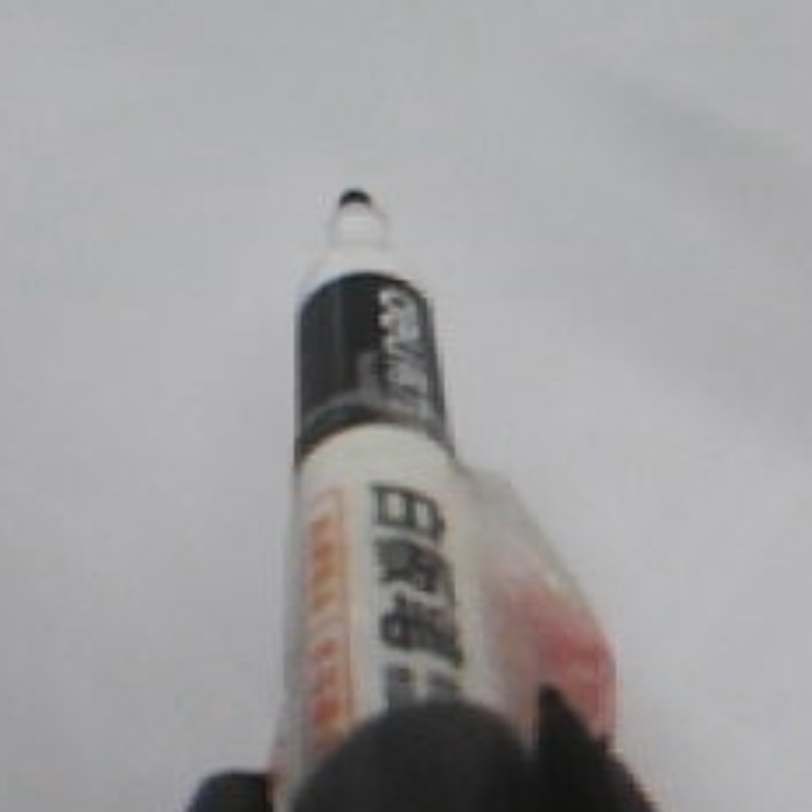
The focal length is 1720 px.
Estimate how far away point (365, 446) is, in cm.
14.6
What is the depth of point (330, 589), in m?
0.133
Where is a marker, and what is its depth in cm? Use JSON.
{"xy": [386, 544], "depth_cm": 13.6}
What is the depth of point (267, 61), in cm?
32.2
